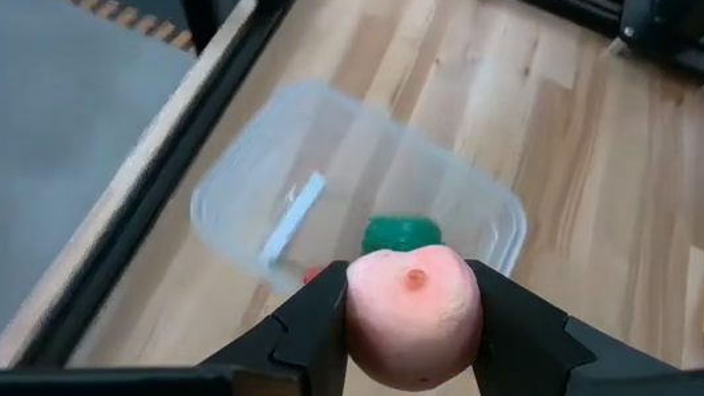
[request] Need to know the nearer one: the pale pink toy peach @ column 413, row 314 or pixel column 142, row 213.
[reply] pale pink toy peach @ column 413, row 314
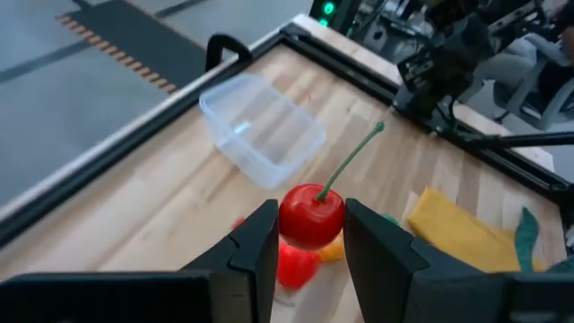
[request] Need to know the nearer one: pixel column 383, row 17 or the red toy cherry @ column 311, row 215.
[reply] red toy cherry @ column 311, row 215
